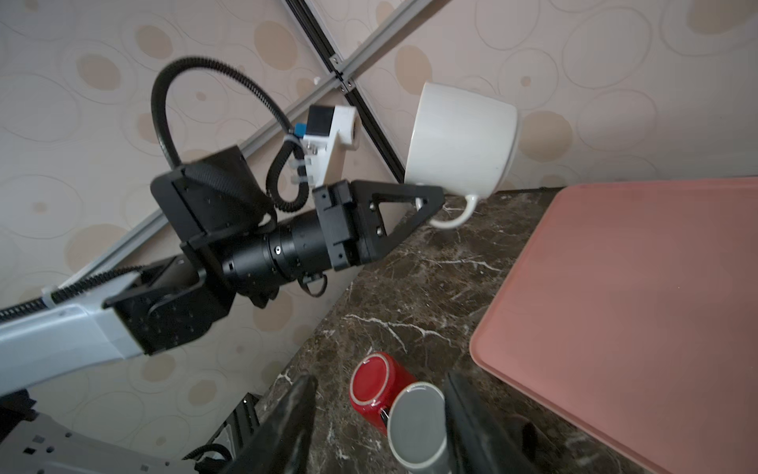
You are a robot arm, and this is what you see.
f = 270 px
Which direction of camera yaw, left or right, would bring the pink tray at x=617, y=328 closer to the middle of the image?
Right.

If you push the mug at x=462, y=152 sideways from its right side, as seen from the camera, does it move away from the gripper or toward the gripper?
Toward the gripper.

